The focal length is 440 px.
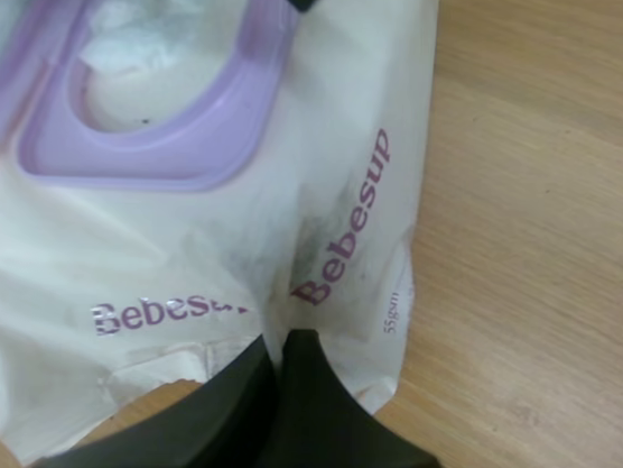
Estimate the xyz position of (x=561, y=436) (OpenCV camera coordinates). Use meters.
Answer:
(0.080, 0.065, 0.133)

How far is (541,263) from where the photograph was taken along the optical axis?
0.151 meters

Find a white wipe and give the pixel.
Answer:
(140, 38)

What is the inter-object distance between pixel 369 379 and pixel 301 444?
80 millimetres

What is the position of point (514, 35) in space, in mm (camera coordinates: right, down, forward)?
(87, -85, 181)

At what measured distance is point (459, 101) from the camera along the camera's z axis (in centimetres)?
17.7

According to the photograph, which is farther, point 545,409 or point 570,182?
point 570,182

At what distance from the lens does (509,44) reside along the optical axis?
0.180m

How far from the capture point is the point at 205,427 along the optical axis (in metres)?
0.069

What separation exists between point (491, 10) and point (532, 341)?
14.2cm

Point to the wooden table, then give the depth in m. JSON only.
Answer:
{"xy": [554, 247], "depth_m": 0.151}

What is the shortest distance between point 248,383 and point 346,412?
0.022m

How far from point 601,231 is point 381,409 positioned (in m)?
0.100

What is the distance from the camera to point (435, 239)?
161 mm

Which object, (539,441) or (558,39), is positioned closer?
(539,441)

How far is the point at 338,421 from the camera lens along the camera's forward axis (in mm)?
72

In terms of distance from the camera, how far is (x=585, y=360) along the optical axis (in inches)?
5.44

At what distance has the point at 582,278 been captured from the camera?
14.6cm

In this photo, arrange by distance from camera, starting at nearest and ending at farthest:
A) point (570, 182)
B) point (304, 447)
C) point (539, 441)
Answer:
point (304, 447) → point (539, 441) → point (570, 182)
